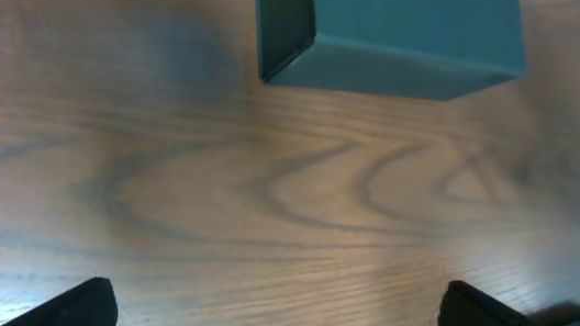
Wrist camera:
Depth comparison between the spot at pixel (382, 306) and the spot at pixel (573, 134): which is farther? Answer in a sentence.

Out of the spot at pixel (382, 306) and the spot at pixel (573, 134), the one further from the camera is the spot at pixel (573, 134).

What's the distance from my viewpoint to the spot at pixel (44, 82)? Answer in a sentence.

As far as I can tell, the spot at pixel (44, 82) is 21.2 cm from the camera.

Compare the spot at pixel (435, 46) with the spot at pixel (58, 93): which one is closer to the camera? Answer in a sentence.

Comparing how far the spot at pixel (435, 46) and the spot at pixel (58, 93) are from the camera, the nearer is the spot at pixel (58, 93).

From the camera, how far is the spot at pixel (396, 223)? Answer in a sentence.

Along the camera's viewing axis, the spot at pixel (396, 223) is 32.9 cm out.

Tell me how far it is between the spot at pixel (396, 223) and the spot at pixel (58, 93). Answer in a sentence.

Taking depth into account, the spot at pixel (396, 223) and the spot at pixel (58, 93) are 28.3 cm apart.

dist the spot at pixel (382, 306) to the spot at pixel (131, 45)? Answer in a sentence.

Between the spot at pixel (382, 306) and the spot at pixel (131, 45), the distance is 28.9 cm.

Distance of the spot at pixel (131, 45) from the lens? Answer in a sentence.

Seen from the camera, the spot at pixel (131, 45) lies at a depth of 23.8 cm.

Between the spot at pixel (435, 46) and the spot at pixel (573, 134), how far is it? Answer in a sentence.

The estimated distance from the spot at pixel (435, 46) to the spot at pixel (573, 134) is 36.4 cm.

